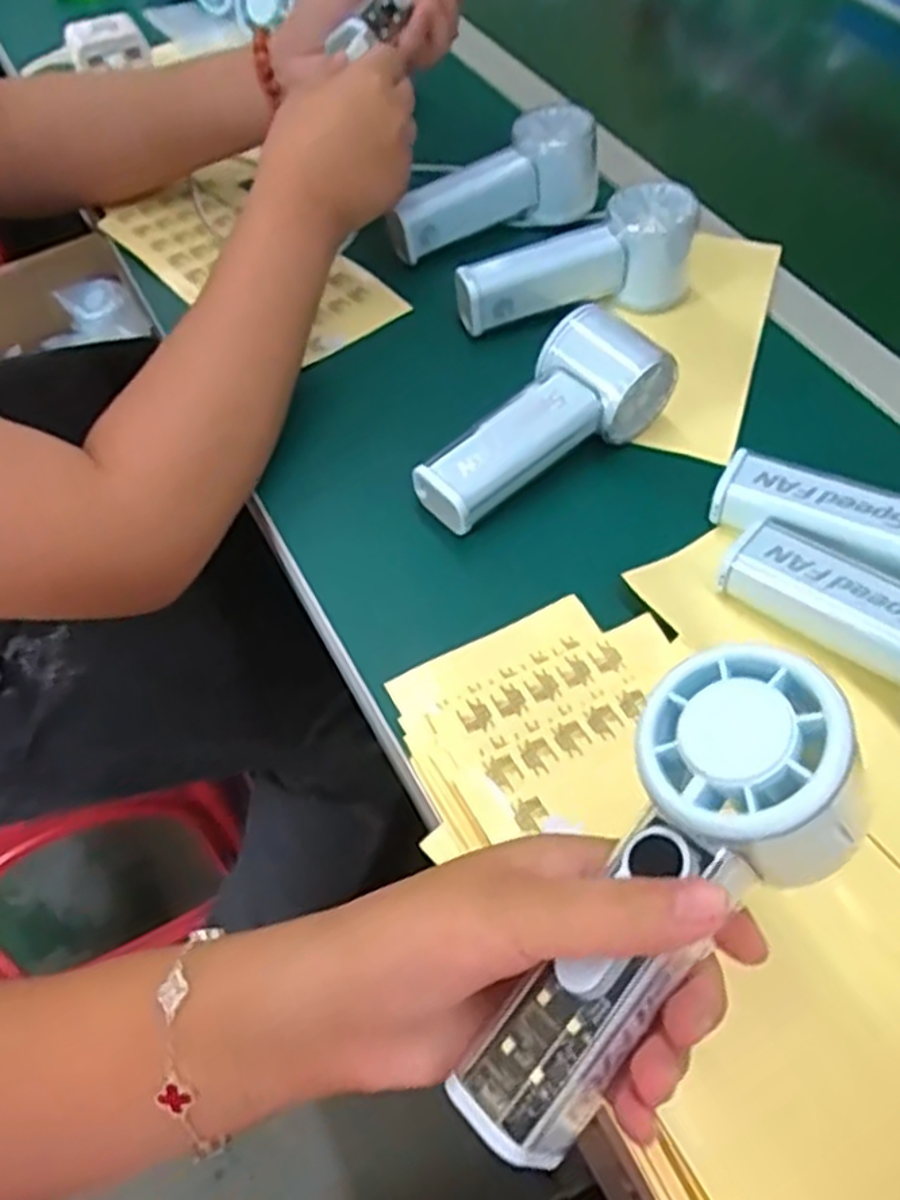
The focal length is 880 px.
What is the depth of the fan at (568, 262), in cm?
53.8
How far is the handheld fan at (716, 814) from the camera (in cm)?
25.1
